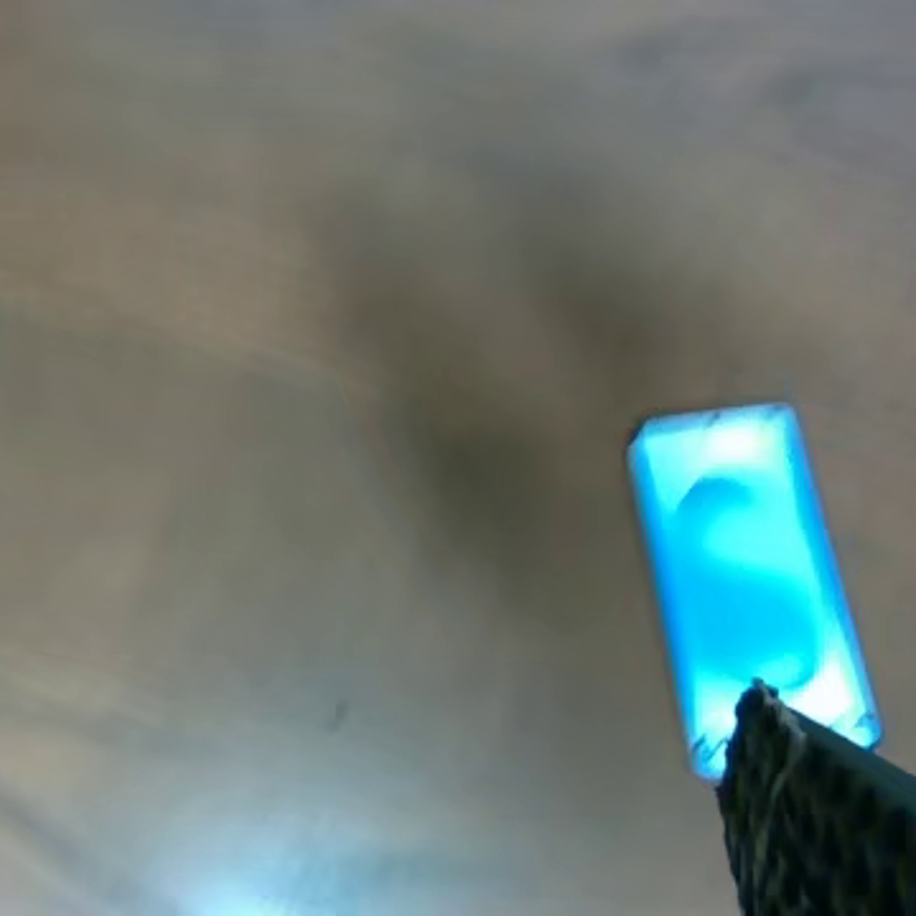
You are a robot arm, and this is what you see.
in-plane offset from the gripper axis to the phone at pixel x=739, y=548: right by 17.8 cm / down by 12.7 cm
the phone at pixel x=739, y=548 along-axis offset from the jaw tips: 24.4 cm
